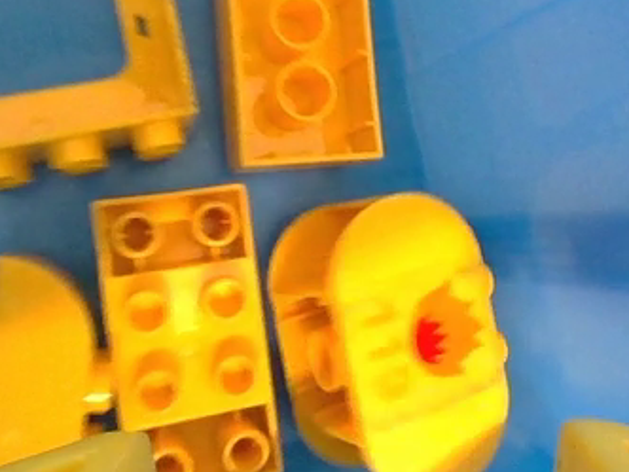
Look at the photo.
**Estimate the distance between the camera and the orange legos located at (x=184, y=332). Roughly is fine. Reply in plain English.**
The depth is 155 mm.

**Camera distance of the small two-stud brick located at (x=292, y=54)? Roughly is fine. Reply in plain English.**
Somewhere near 161 mm.

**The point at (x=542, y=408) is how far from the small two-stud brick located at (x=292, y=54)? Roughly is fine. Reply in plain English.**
My estimate is 96 mm.

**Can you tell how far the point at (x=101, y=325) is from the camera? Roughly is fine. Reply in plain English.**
Its depth is about 165 mm.

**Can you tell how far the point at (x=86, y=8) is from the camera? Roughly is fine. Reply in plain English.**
That's 168 mm.

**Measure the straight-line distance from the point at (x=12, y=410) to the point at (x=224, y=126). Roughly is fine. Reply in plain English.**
Roughly 76 mm in a straight line.

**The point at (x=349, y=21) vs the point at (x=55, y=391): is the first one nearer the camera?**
nope

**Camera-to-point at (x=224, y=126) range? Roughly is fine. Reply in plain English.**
175 mm, roughly.

